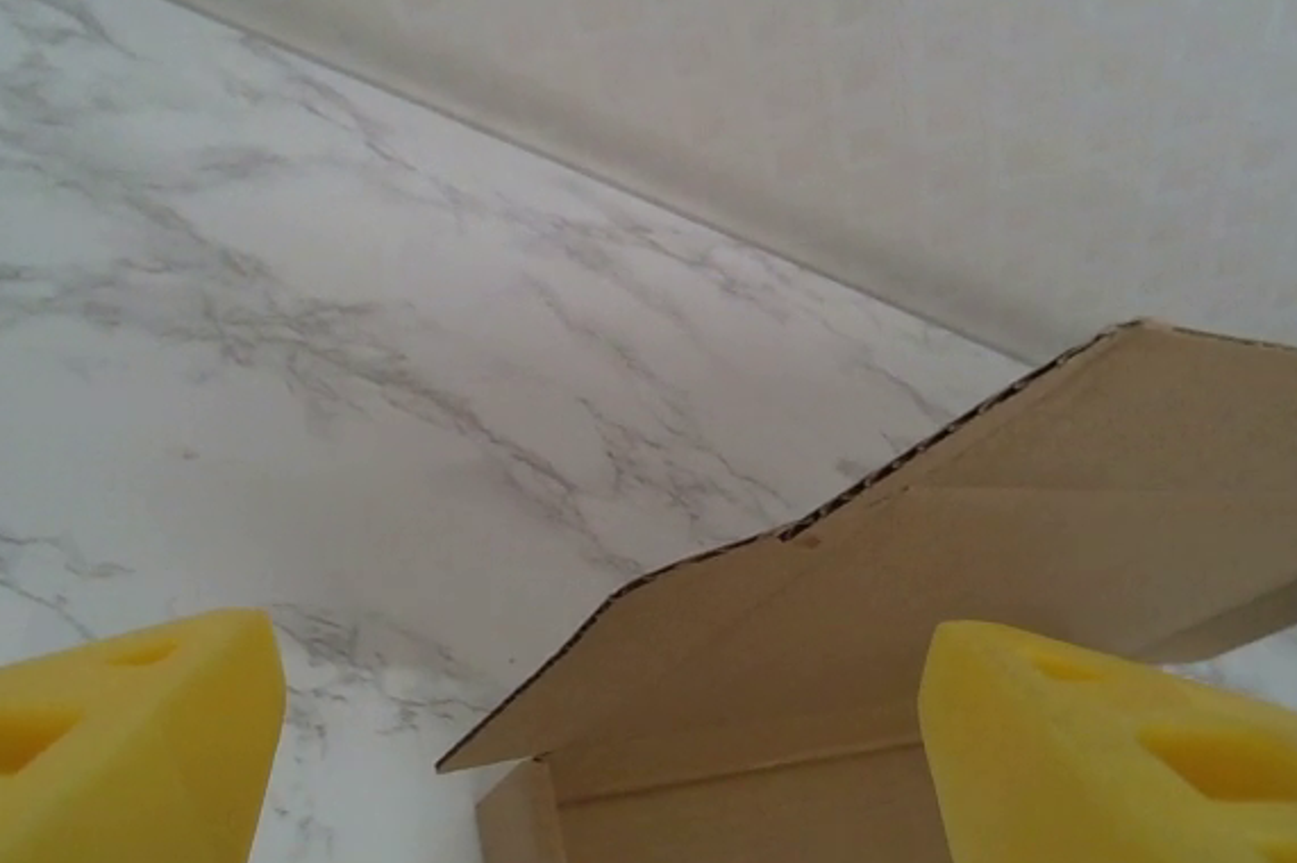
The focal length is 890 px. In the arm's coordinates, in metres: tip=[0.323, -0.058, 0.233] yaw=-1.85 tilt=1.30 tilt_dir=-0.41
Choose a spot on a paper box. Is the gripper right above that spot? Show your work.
Paper box: at (896, 618)
Spot straight below the gripper: below the picture
Gap right in the picture ≈ 0.114 m
Gap up in the picture ≈ 0.068 m
Picture right, in the arm's axes = (cos(yaw), sin(yaw)) = (cos(-1.85), sin(-1.85)) = (-0.276, -0.961)
Picture up, in the arm's axes = (-sin(yaw), cos(yaw)) = (0.961, -0.276)
Move = gap right × picture right + gap up × picture up = 0.114 × (-0.276, -0.961) + 0.068 × (0.961, -0.276) = (0.034, -0.128) m
New position = tip + move = (0.323, -0.058) + (0.034, -0.128) = (0.357, -0.186) m
Distance to move = √(0.034² + (-0.128)²) = 0.132 m
Lined up (within 0.02 m)? 0.132 ≥ 0.02, so no
